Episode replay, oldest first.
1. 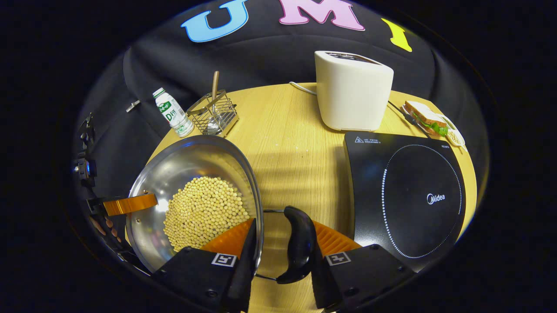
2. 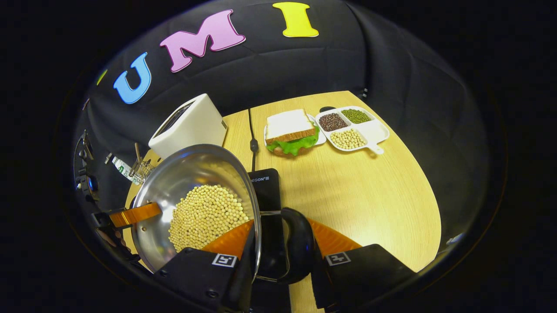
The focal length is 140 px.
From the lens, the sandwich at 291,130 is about 0.280 m away.
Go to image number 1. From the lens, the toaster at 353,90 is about 0.193 m away.
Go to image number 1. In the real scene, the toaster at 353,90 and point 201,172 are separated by 0.328 m, point to point.
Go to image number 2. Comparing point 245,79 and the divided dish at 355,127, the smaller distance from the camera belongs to the divided dish at 355,127.
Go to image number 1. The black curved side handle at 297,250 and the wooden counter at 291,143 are 0.242 m apart.
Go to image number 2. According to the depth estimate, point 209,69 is 0.444 m from the camera.
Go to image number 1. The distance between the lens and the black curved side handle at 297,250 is 0.084 m.
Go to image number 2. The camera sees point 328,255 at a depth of 0.066 m.
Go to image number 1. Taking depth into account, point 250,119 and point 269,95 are 0.155 m apart.
